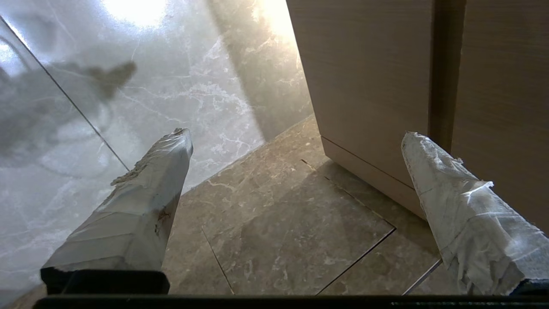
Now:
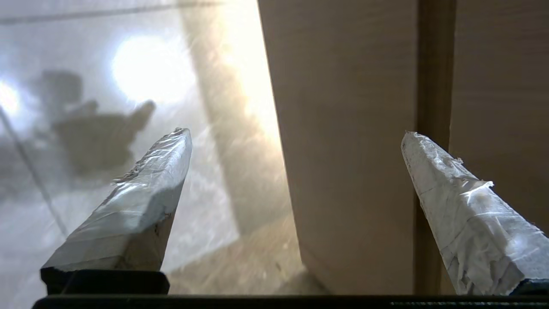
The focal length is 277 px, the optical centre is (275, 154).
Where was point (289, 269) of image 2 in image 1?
[314, 161]
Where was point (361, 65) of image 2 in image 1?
out of view
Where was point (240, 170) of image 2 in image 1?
[256, 78]
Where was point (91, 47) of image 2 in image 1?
out of view
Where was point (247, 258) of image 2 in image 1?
[275, 157]
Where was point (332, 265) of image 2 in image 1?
[353, 148]
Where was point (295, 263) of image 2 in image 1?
[319, 155]
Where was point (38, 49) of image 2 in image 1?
out of view
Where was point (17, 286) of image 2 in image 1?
[92, 199]
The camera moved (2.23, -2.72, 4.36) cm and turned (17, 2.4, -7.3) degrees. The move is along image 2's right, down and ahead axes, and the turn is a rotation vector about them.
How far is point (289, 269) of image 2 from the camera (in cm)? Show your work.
In image 1: (314, 161)
Lens distortion: small
Corrected for the turn = (314, 161) rotated by (-17, -2.4, 7.3) degrees = (297, 250)
Disparity in y = 250 - 269 = -19 px
Pixels from centre = 250 - 154 = 96 px
Depth = (focal length * move down - pixels from centre * move ahead) / disparity = (277 * (-2.72) - 96 * 4.36) / (-19) = (-753.44 - 418.56) / (-19) = -1172 / (-19) = 61.7 cm
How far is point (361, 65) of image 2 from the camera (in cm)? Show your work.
In image 1: out of view, so can't triangulate
Depth ~ 29.3 cm
